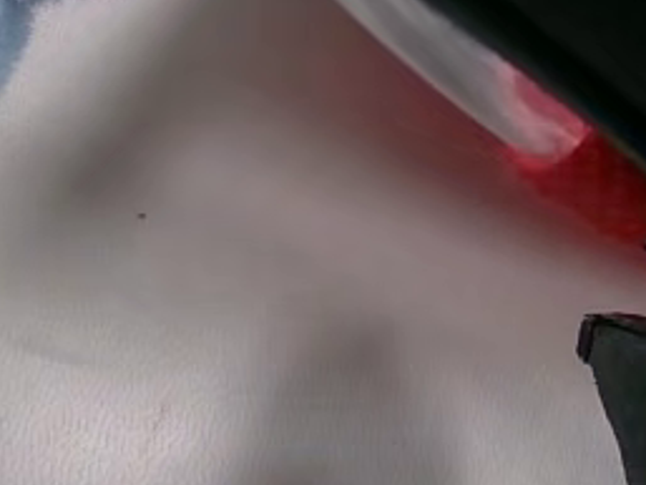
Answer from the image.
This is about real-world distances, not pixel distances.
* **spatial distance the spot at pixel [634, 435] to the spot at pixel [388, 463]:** 30 mm.
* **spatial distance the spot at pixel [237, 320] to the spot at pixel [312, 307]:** 11 mm.
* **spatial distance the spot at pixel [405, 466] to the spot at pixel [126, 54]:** 67 mm.
